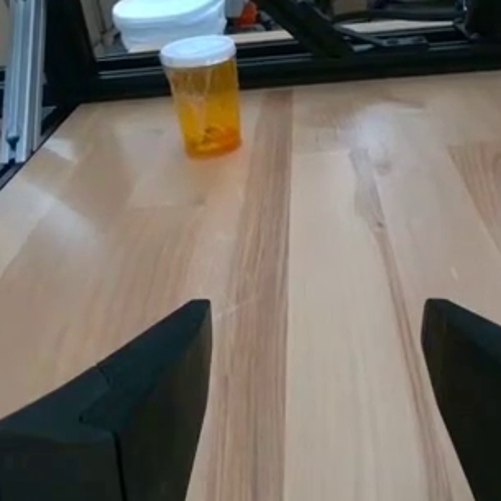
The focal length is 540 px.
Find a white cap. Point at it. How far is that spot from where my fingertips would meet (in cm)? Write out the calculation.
Where the fingertips would meet: at (317, 318), depth ≈ 10.9 cm
White cap: at (199, 51), depth ≈ 31.2 cm
Ahead = object depth − fingertip depth = 31.2 − 10.9 = 20.3 cm
Right of the fingertips ≈ -4.9 cm
Down from the fingertips ≈ -12.2 cm
Distance = √(ahead² + right² + down²) = √(20.3² + (-4.9)² + (-12.2)²) = 24.2 cm
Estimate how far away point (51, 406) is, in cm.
6.3
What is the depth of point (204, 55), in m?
0.31
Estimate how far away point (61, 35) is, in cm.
42.3
